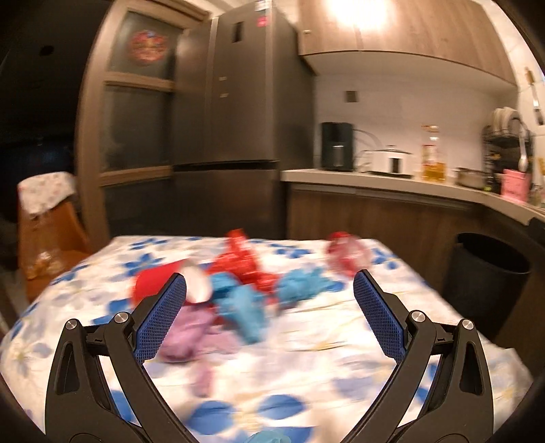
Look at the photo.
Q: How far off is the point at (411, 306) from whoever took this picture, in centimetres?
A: 24.1 centimetres
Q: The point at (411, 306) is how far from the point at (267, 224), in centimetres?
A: 74.5 centimetres
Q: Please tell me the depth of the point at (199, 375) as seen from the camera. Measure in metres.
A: 0.148 metres
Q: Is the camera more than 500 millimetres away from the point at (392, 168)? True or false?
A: True
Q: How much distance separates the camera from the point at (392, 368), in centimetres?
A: 14.3 centimetres
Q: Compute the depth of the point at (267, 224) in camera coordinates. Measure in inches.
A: 37.1 inches
